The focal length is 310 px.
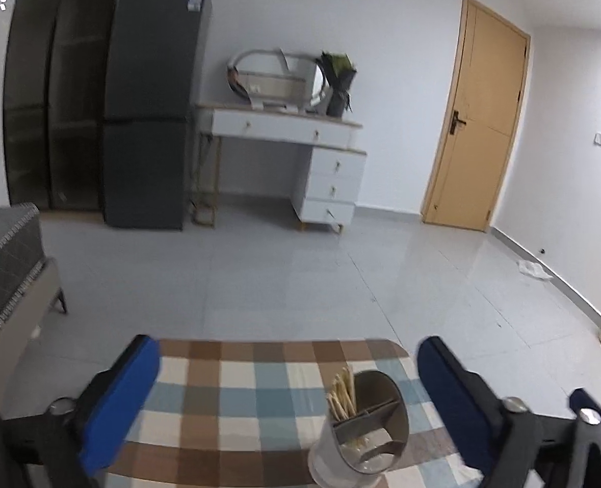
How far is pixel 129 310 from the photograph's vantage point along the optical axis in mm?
1057

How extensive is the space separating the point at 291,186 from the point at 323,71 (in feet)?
2.808

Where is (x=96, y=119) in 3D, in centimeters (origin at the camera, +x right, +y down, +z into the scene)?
(-109.2, -68.9, 134.5)

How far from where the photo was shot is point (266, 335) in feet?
3.627

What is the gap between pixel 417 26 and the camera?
1.810 metres

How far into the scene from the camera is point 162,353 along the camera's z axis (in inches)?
20.46

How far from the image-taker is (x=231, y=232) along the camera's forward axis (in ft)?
5.910

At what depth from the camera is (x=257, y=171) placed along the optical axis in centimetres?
215.6

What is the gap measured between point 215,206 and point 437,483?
199.5 centimetres

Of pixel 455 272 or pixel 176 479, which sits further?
pixel 455 272

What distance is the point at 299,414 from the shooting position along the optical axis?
1.519ft

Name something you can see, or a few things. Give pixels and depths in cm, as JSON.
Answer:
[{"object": "checked tablecloth", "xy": [235, 415], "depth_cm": 43.9}, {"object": "wooden door", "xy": [475, 120], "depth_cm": 225.2}, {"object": "dark fridge", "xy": [155, 109], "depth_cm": 133.8}, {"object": "round metal utensil holder", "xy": [360, 436], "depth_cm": 35.8}]

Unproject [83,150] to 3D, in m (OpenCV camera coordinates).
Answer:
(-1.210, -0.542, 1.403)

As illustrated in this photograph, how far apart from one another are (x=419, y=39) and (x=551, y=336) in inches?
85.72

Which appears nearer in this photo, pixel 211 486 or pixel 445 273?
pixel 211 486

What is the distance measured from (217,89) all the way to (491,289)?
216.9 centimetres

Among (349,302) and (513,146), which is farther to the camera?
(513,146)

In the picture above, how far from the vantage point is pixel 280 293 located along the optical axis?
53.52 inches
